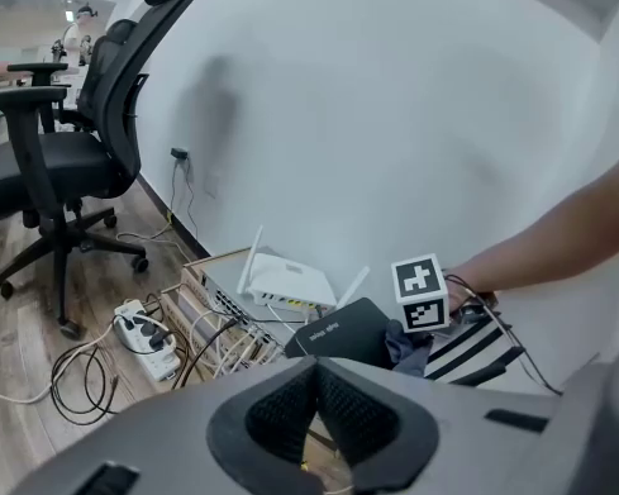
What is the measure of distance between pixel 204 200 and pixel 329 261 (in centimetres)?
58.0

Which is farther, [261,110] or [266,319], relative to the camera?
[261,110]

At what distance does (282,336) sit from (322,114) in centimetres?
50.1

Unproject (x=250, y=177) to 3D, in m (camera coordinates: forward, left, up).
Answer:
(0.582, 0.188, 0.223)

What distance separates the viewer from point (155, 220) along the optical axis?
35.69 inches

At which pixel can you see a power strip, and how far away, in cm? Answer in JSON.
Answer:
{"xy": [146, 331], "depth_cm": 36.4}

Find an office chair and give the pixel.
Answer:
(57, 143)

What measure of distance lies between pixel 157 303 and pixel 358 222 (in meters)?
0.59

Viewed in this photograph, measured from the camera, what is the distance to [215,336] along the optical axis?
0.26m

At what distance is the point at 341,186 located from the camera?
1.482 ft

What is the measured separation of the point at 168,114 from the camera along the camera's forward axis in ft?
2.52

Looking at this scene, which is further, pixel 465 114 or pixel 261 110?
pixel 261 110

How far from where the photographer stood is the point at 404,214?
39.4cm

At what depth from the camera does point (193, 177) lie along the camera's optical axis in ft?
2.43

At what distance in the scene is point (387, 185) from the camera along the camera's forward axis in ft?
1.30

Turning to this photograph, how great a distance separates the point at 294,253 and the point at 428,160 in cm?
41.9

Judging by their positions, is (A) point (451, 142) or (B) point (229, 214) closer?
(A) point (451, 142)

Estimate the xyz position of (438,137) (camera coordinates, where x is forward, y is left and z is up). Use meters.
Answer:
(0.320, -0.260, 0.231)

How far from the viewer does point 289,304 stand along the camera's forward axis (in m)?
0.34
